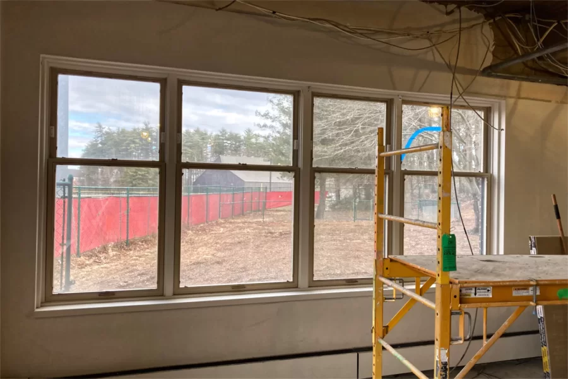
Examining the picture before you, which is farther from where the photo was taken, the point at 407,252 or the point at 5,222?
the point at 407,252

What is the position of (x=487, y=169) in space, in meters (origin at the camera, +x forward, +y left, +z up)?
(3.01, -1.81, 0.18)

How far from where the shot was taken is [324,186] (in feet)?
8.65

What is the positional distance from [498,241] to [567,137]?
117cm

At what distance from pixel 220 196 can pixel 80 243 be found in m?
0.96

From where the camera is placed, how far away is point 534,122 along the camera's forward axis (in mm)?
3000

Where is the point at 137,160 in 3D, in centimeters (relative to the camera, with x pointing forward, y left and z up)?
(228, 99, 19)

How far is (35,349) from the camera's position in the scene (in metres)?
2.05

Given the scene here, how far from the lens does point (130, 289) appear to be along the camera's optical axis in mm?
2283

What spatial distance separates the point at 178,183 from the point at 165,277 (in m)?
0.65

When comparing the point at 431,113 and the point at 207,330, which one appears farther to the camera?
the point at 431,113

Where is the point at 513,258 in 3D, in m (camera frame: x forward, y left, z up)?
(1.93, -1.31, -0.39)

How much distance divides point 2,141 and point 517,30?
12.9 feet

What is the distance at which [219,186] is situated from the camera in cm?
244

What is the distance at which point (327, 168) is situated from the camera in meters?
2.61

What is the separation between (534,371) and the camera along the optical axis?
2.71 m

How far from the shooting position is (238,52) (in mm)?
2375

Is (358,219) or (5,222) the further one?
(358,219)

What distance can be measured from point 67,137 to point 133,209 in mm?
618

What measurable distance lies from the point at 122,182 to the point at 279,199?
3.62ft

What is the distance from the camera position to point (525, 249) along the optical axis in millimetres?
2932
